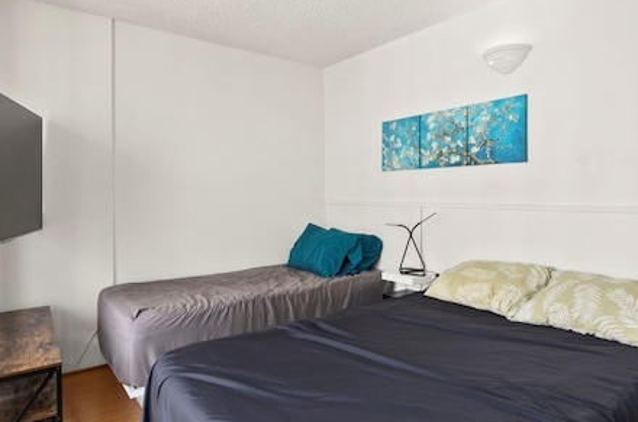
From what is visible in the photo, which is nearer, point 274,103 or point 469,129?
point 469,129

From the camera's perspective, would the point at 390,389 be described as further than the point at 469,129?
No

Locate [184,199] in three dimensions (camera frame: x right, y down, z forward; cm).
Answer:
(-107, -9, 363)

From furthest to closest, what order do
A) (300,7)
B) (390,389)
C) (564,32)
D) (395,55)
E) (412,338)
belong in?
(395,55) → (300,7) → (564,32) → (412,338) → (390,389)

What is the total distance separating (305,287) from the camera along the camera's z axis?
124 inches

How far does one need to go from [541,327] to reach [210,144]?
282 centimetres

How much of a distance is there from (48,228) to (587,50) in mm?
3534

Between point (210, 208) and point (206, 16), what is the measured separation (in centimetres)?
148

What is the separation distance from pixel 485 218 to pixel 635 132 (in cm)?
101

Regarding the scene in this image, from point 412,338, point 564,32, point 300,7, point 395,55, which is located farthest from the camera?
point 395,55

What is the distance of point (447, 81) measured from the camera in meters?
3.16

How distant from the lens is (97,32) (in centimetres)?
323

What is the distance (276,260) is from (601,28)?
9.93 ft

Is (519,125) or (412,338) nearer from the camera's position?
(412,338)

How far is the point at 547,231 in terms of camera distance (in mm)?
2572

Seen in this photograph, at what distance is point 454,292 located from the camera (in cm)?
255

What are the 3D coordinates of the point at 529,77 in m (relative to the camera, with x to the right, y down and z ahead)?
(1.31, -0.82, 2.64)

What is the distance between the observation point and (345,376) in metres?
1.59

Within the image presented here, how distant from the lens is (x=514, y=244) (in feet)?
9.00

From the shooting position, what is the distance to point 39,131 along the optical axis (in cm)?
281

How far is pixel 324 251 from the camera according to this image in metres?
3.60

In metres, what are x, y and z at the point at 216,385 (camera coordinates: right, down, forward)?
(-0.34, 0.59, 1.54)

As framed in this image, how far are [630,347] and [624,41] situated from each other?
1.55 metres
